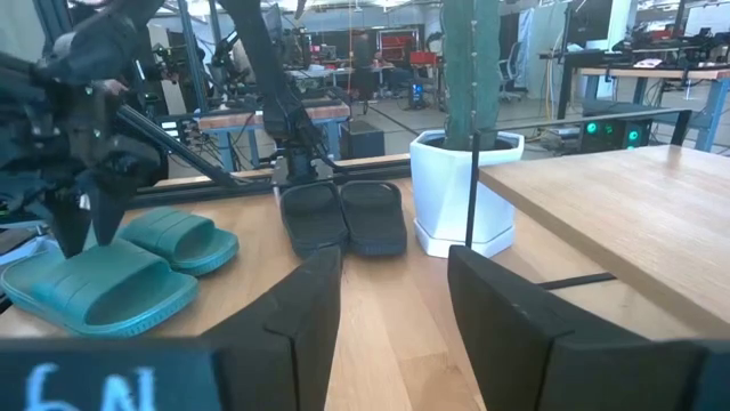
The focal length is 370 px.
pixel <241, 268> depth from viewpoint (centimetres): 48
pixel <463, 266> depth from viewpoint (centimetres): 10
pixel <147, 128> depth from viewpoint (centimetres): 64
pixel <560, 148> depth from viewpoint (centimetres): 333
